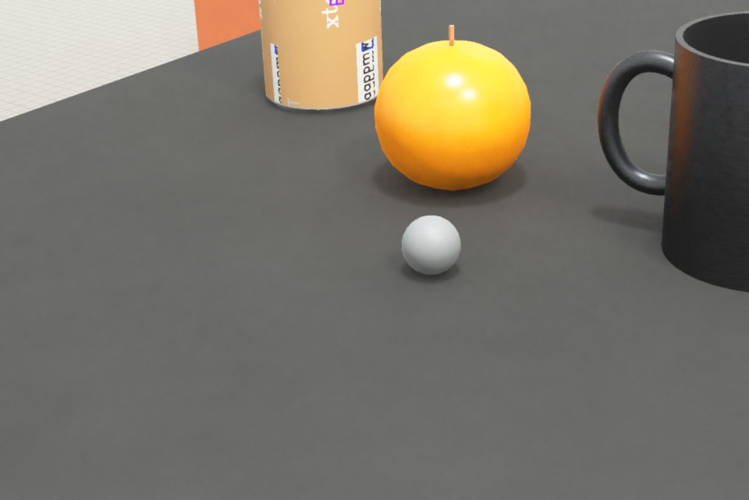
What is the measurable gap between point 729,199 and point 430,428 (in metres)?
0.172

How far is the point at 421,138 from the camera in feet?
2.054

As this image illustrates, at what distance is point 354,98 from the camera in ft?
2.544

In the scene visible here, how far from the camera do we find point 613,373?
49.7 centimetres

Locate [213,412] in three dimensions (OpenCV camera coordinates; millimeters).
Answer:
(-61, 61, 482)

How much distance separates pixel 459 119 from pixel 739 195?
14.5cm

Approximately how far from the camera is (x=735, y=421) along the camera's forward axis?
46.4 cm

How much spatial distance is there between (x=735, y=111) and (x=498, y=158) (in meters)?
0.142

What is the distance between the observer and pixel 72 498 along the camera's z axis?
17.17 inches

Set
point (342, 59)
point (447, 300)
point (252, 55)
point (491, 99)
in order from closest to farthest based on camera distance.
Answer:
point (447, 300) → point (491, 99) → point (342, 59) → point (252, 55)

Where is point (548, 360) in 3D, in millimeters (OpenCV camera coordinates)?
(69, 44, 507)

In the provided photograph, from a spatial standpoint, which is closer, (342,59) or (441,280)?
(441,280)

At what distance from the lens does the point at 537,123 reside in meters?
0.749

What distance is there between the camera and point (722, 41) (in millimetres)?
584

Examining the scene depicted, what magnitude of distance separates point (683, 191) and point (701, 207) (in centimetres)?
1.2

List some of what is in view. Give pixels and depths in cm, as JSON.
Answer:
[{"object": "mug", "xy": [696, 147], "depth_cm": 54.3}]

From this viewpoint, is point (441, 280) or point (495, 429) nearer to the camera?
point (495, 429)

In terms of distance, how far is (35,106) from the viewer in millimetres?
3735
